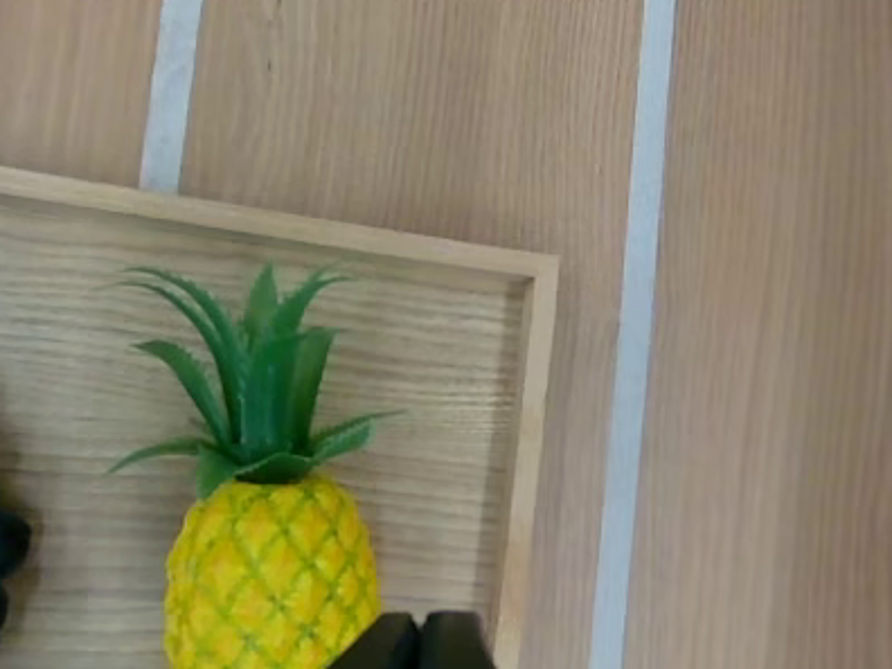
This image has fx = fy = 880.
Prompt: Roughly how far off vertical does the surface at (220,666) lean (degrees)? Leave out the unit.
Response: 68

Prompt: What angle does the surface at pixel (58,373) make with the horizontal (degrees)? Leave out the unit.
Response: 0

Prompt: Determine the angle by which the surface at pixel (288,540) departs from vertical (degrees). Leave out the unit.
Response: 65

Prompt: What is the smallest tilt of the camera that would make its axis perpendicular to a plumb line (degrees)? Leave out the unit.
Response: 80

